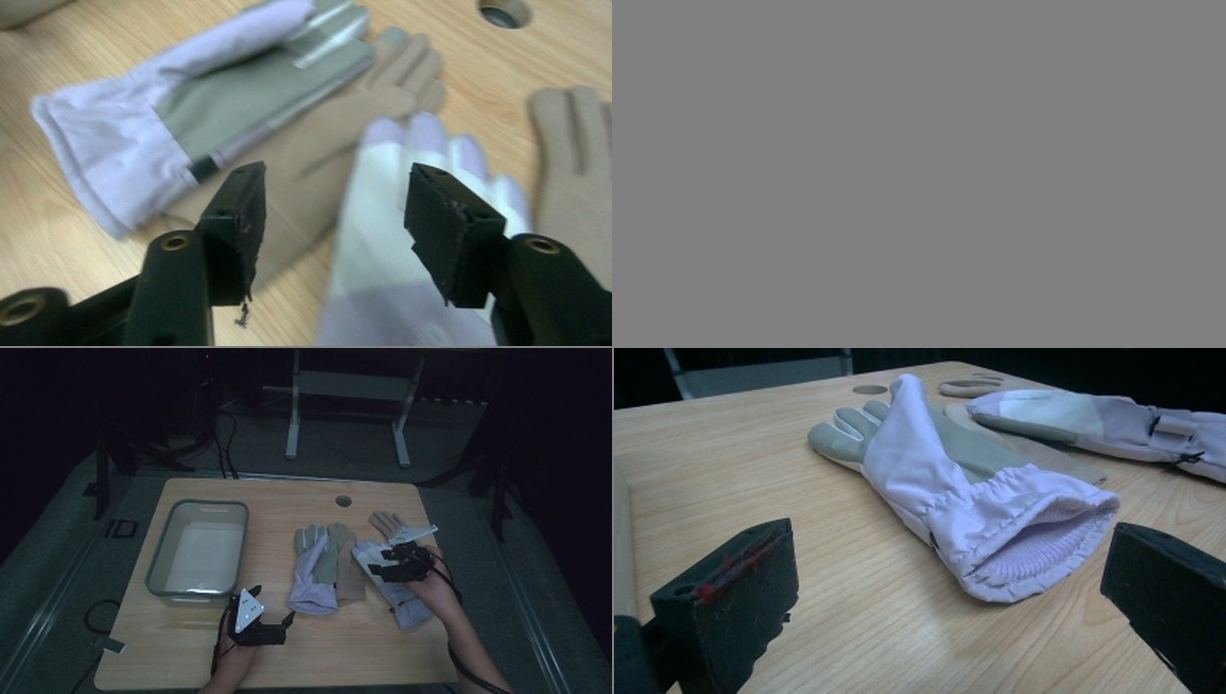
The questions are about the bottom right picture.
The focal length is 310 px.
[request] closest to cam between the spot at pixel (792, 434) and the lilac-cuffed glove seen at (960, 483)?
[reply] the lilac-cuffed glove seen at (960, 483)
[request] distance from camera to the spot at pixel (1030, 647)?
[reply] 13.9 centimeters
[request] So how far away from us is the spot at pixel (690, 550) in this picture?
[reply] 18.0 centimeters
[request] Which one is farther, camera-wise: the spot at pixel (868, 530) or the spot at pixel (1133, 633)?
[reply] the spot at pixel (868, 530)
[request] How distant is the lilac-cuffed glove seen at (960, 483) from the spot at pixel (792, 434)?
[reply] 21.1 centimeters
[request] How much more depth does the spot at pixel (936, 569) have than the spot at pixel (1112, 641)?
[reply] 3.3 centimeters
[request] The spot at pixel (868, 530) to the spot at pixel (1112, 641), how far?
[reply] 14.3 centimeters
